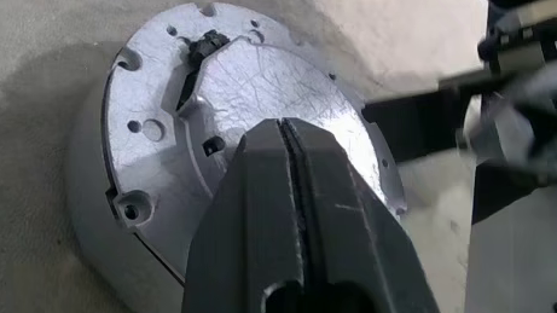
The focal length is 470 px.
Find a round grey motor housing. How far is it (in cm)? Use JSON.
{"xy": [202, 74], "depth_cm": 11.7}
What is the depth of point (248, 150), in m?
0.083
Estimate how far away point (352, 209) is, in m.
0.064
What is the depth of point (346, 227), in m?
0.062
